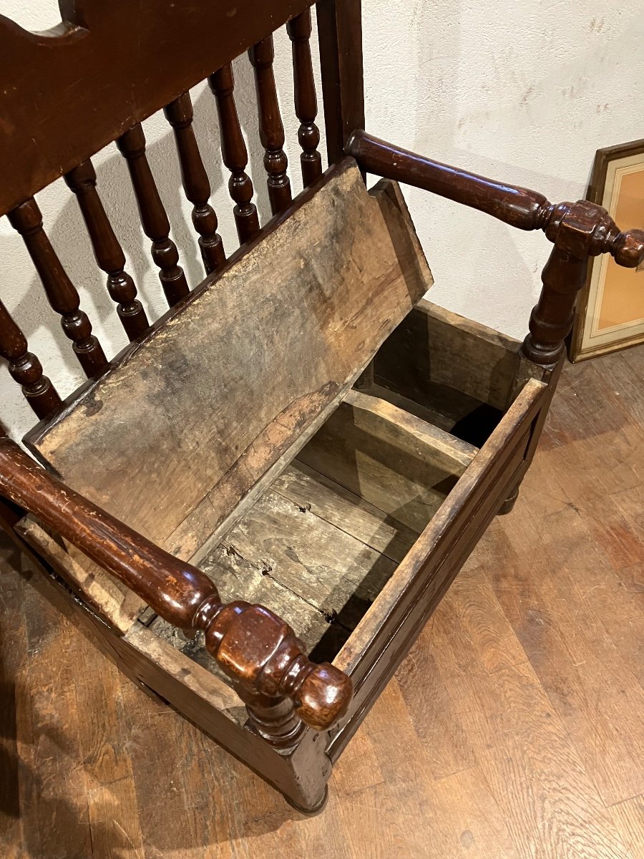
viewer distance to the open seat lid located at (241, 365): 4.7 ft.
shallower of the spot at pixel (154, 44) and the spot at pixel (223, 472): The spot at pixel (154, 44).
line length the spot at pixel (225, 434) to the open seat lid located at (241, 365): 0.4 ft.
sensor-to-spot at pixel (225, 434) distance: 4.7 ft.
